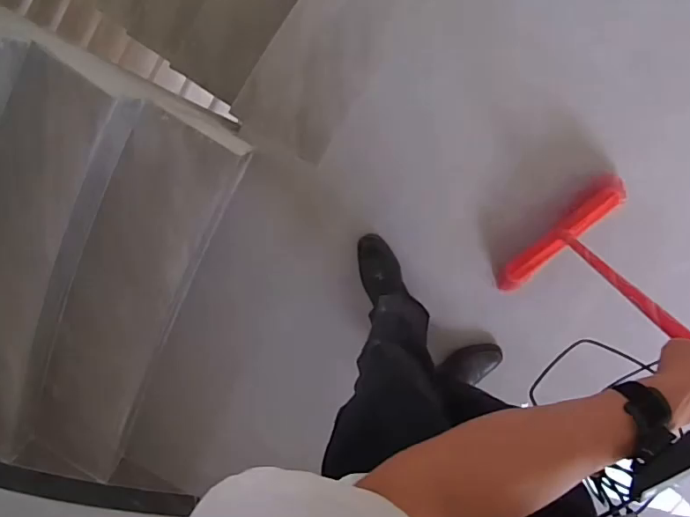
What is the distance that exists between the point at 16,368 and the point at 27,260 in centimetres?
30.0

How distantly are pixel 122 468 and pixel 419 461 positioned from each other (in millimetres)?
1362

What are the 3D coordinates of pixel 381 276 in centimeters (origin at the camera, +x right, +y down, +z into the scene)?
(8.5, 4.1, 126.8)

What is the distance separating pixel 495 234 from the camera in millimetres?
1228

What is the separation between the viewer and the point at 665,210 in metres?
1.258

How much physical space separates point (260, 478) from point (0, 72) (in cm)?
94.8

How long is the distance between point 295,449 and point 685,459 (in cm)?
127.2

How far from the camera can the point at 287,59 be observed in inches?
47.48

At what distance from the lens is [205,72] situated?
139.9 centimetres

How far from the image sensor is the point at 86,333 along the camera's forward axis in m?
1.200

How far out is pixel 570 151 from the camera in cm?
117.8

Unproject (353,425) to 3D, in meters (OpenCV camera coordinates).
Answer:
(0.005, 0.210, 0.661)

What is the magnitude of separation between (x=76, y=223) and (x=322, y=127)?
1.965 feet

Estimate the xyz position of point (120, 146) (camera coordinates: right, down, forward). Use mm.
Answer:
(-481, -217, 1062)

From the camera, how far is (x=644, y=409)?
0.372 meters

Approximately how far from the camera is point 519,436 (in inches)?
14.19

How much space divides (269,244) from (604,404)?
40.34 inches

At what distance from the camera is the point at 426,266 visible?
129.4cm
